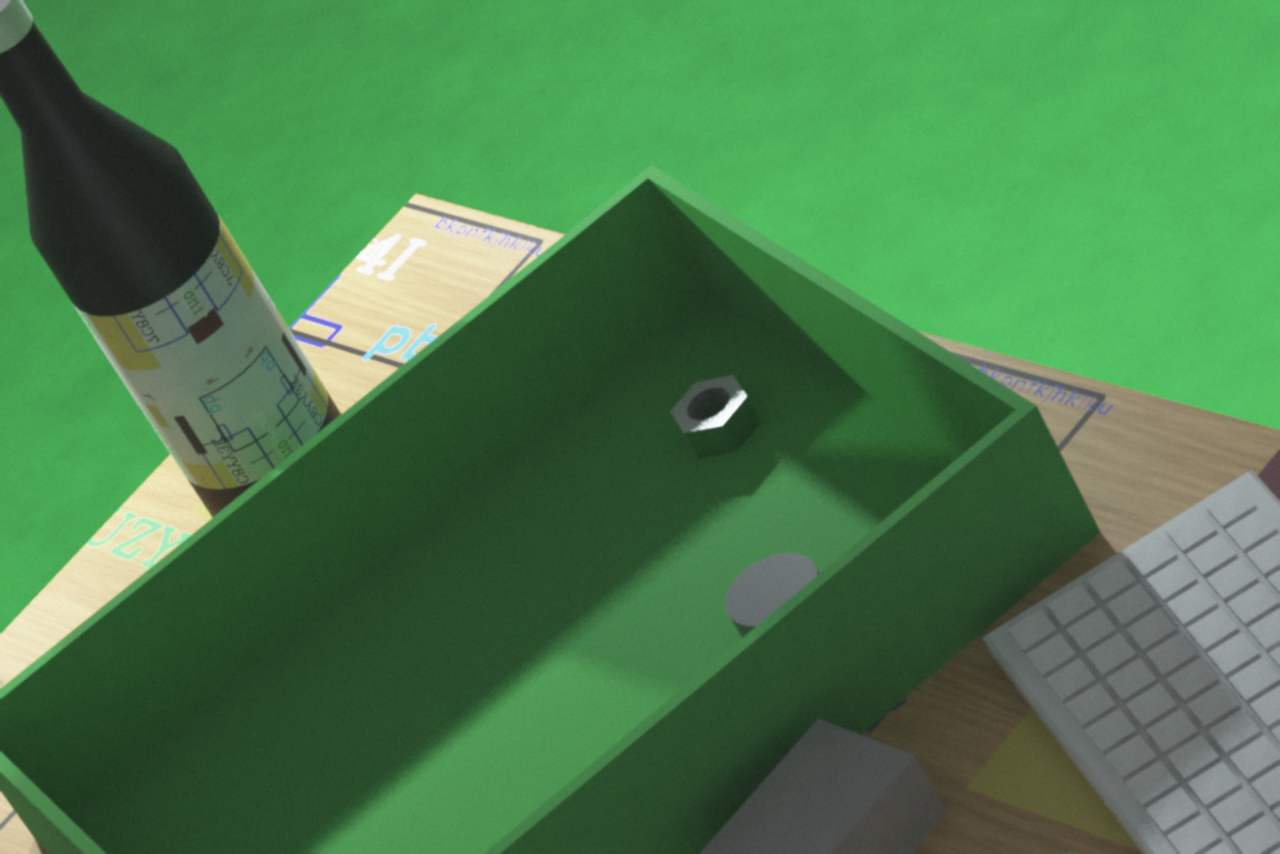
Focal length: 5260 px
the point at (1118, 287) depth (from camera) (m) = 3.39
Euclidean the nut @ (715, 417)–the bottle @ (157, 278) (m) = 0.25
the bottle @ (157, 278) depth estimate (m) = 2.30
the nut @ (715, 417) camera distance (m) = 2.30
depth of the point at (582, 354) (m) = 2.38
the point at (1183, 650) depth (m) = 2.08
